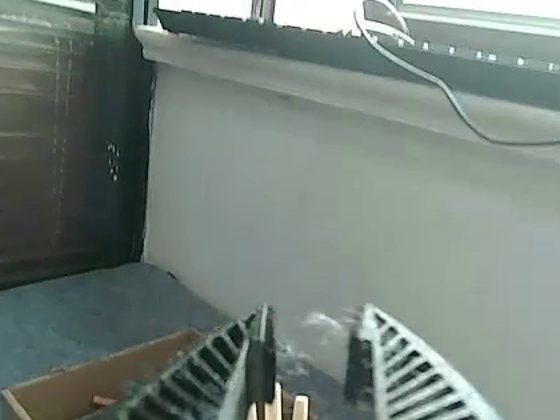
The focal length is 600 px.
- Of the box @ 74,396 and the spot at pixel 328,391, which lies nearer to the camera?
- the box @ 74,396
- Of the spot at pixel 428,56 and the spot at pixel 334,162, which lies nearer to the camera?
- the spot at pixel 428,56
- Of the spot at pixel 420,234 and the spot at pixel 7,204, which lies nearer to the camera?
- the spot at pixel 420,234
